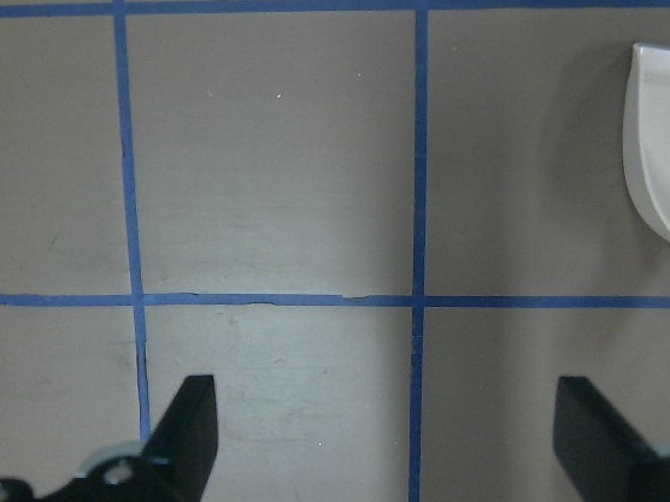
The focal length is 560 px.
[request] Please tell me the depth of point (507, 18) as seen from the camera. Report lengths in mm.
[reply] 428 mm
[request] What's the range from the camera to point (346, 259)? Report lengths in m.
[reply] 0.458 m
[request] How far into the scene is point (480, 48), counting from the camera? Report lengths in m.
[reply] 0.432 m
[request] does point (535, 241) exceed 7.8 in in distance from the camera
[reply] yep
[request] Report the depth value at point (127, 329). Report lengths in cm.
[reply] 47.6 cm
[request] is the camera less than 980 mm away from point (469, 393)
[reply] yep
